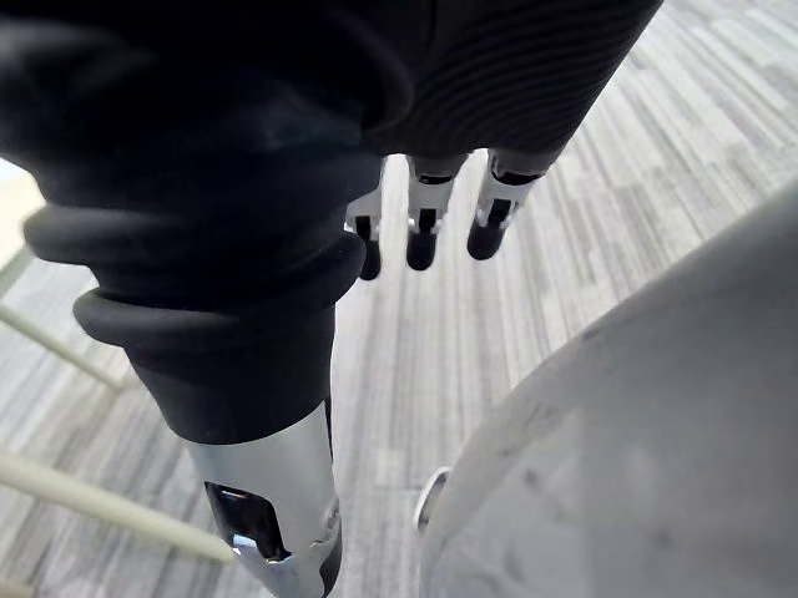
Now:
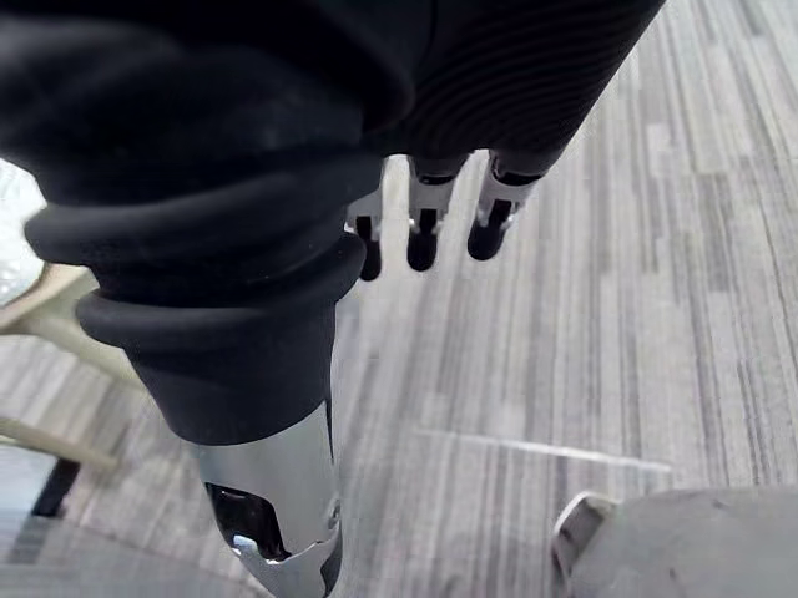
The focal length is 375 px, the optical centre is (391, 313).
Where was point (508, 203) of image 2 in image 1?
on the gripper
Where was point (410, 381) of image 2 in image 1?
[360, 439]
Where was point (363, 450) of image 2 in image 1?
hidden
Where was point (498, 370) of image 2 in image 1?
[452, 410]
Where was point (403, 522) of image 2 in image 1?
out of view
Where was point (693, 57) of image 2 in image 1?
hidden
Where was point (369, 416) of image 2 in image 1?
hidden
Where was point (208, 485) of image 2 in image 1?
on the gripper
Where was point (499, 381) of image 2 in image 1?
[454, 422]
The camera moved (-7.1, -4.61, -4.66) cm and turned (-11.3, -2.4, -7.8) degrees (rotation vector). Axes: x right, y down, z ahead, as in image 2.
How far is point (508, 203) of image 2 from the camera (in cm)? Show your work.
Match in image 1: it moves with the camera, so can't triangulate
Depth ≈ 11.4 cm
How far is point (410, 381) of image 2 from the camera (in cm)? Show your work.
Match in image 1: (360, 439)
Lens distortion: small
With the camera's turn undone = (360, 439) rotated by (11.3, 2.4, 7.8) degrees = (366, 357)
Disparity in x = 366 - 410 = -44 px
Pixels from centre = 366 - 391 = -25 px
Depth = (focal length × move right - pixels from centre × move ahead) / disparity = (375 × (-7.1) - (-25) × (-4.66)) / (-44) = (-2662.5 - 116.5) / (-44) = -2779 / (-44) = 63.2 cm
